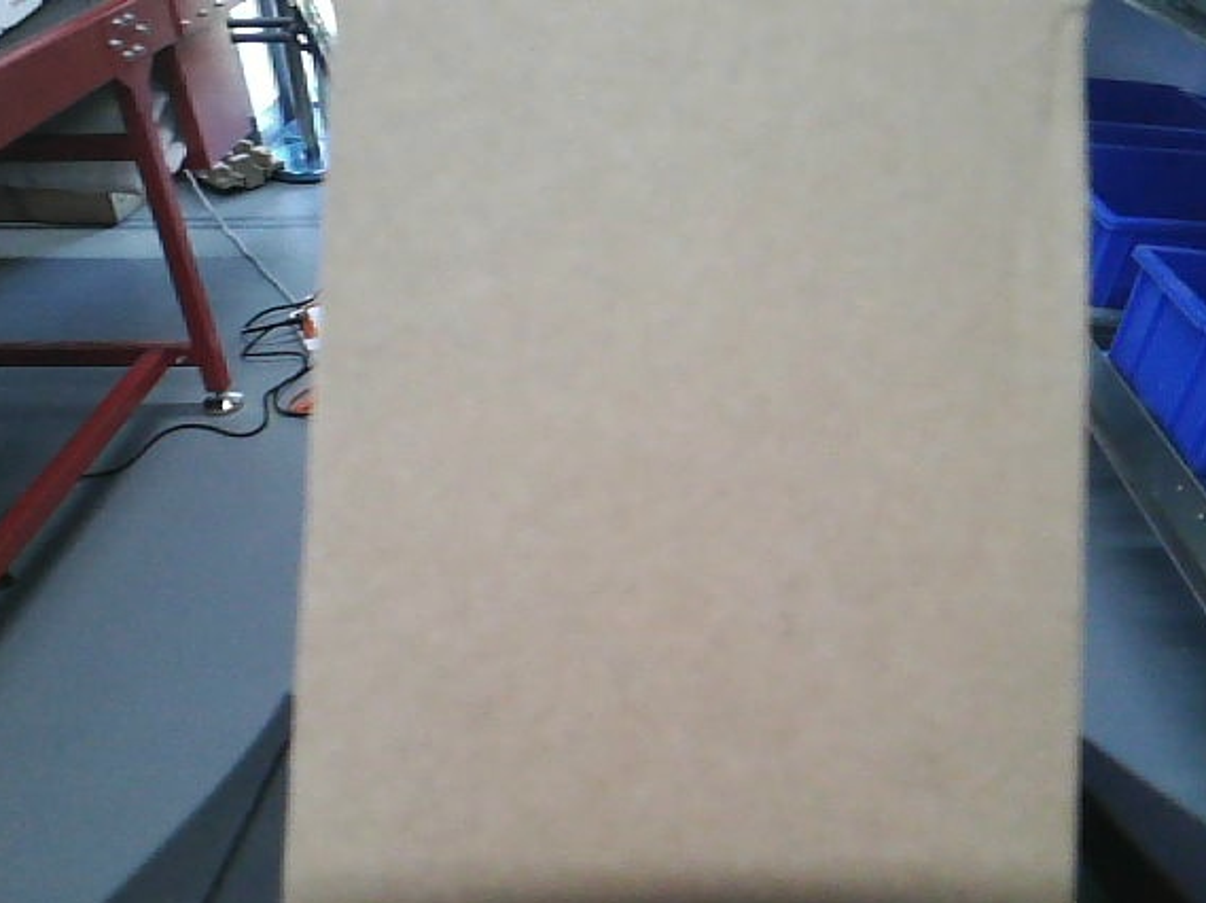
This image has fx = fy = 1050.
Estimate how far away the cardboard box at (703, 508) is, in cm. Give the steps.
True span ≈ 5.3 cm
Edges: (308, 502), (1084, 515)
Apparent span = sqrt((1084 - 308)^2 + (515 - 502)^2) = 776 px
Depth = focal length * true span / apparent span = 1050 * 5.3 / 776 = 7.2 cm
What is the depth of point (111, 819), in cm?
112.1
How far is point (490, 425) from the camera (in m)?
0.073
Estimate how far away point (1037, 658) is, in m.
0.072
